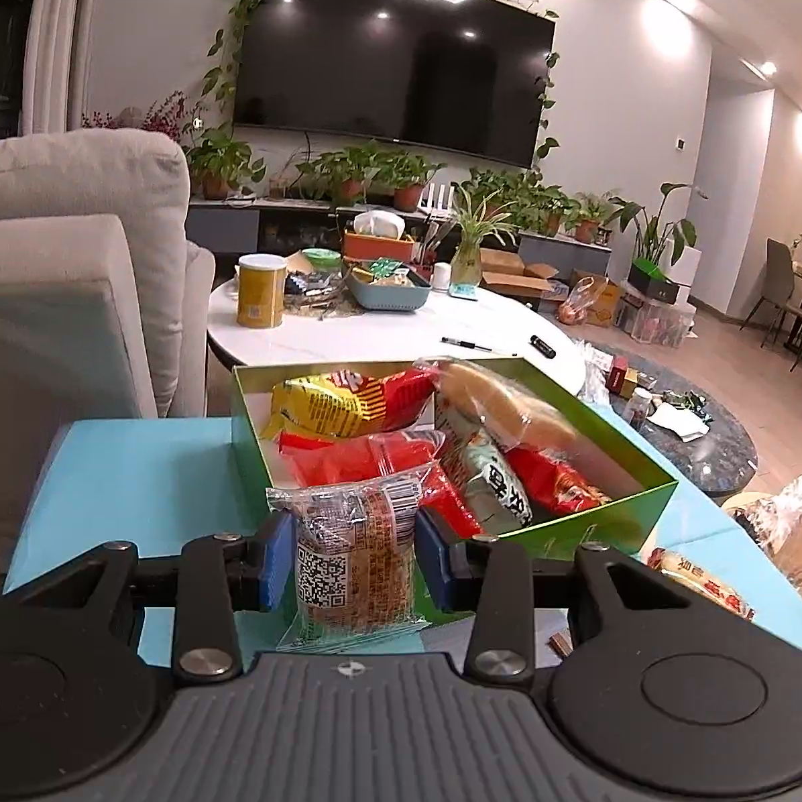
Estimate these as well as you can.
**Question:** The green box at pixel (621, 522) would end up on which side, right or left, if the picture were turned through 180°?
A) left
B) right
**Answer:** A

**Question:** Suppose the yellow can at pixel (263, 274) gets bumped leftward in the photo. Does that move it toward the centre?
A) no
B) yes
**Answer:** A

